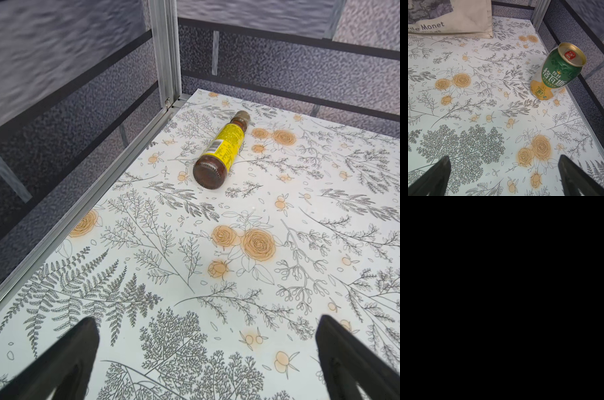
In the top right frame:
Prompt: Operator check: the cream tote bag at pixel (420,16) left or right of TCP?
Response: left

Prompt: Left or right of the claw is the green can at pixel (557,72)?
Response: right

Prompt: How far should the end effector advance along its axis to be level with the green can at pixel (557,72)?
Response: 0.133 m

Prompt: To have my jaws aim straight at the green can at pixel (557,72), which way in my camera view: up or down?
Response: up

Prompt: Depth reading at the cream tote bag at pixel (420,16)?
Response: 0.228 m

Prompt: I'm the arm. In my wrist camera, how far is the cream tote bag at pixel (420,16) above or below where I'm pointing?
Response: up 0.128 m

